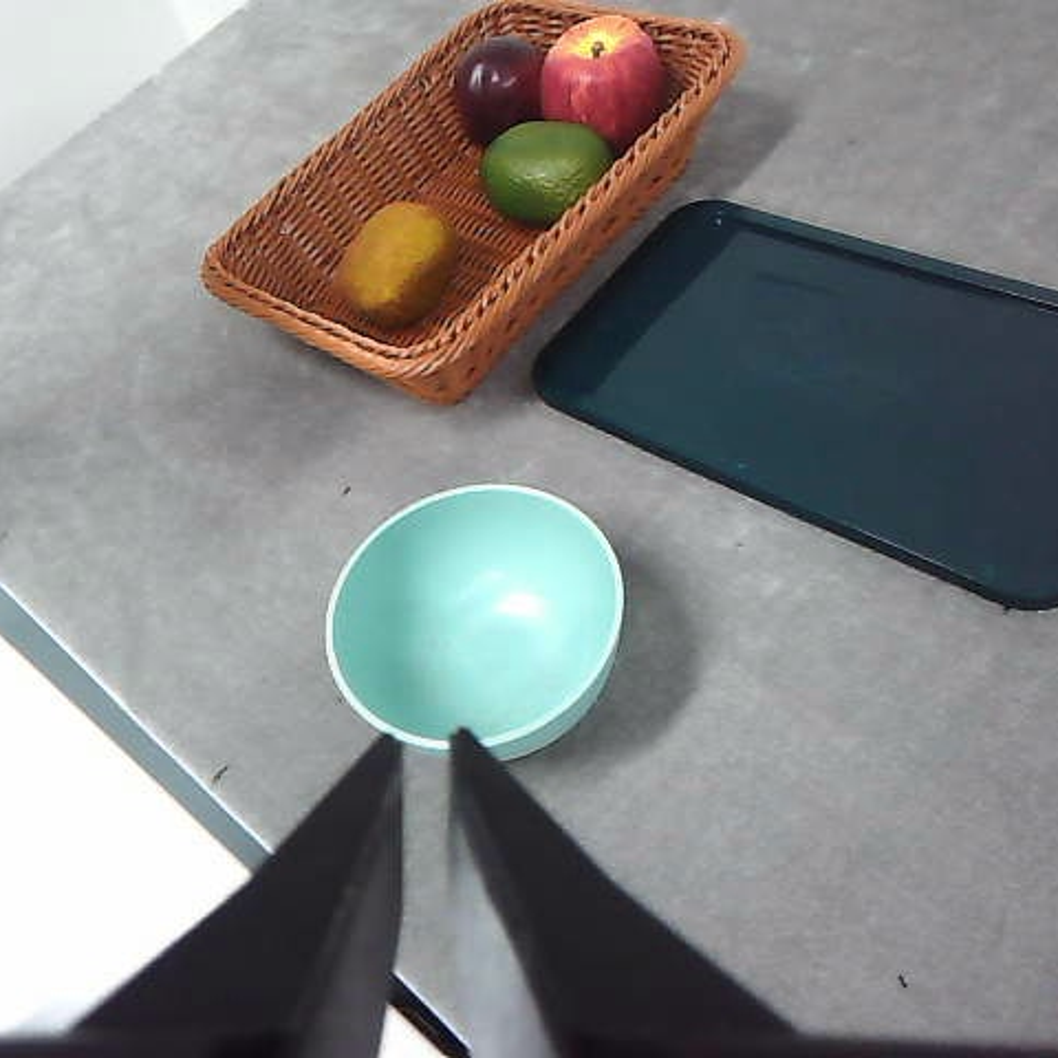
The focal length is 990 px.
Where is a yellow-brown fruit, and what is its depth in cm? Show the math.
Pixel: (400, 263)
Edges: (363, 317), (436, 212)
Size in pixels = √((436 − 363)² + (317 − 212)²) = 128 px
Physical size ≈ 6.8 cm
Depth = focal length × physical size / size in pixels = 990 × 6.8 / 128 = 52.6 cm
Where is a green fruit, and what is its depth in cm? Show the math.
Pixel: (545, 170)
Edges: (497, 210), (581, 126)
Size in pixels = √((581 − 497)² + (210 − 126)²) = 119 px
Physical size ≈ 6.2 cm
Depth = focal length × physical size / size in pixels = 990 × 6.2 / 119 = 51.6 cm
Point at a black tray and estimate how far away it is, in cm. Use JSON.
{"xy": [845, 386], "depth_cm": 46.4}
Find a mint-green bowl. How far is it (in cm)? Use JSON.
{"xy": [474, 616], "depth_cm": 43.0}
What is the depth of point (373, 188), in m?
0.611
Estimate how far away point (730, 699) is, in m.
0.395
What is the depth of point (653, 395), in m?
0.491
